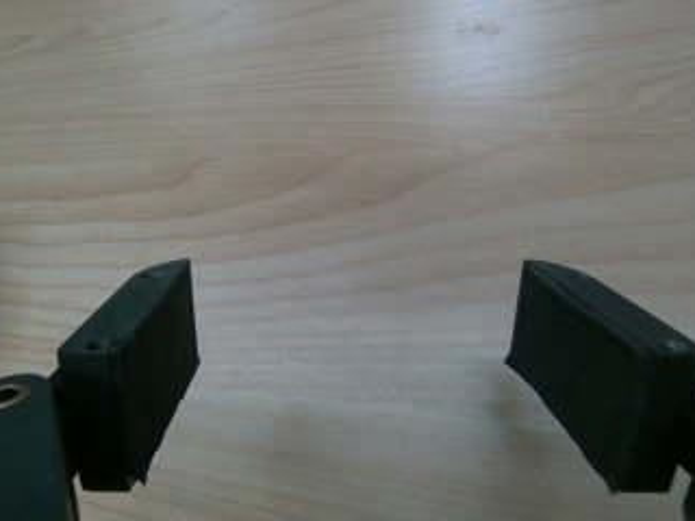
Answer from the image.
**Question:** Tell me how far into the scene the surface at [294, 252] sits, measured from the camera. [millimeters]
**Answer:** The camera is 151 mm from the surface at [294, 252].

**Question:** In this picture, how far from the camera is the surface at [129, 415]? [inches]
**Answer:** Maybe 2.5 in.

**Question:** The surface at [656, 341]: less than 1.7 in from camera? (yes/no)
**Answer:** no

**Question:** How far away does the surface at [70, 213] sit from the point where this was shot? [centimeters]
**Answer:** Roughly 17.6 cm from the viewpoint.

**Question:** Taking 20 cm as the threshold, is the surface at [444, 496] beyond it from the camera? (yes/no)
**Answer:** no

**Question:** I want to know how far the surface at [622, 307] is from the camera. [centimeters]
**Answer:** Maybe 7.8 cm.

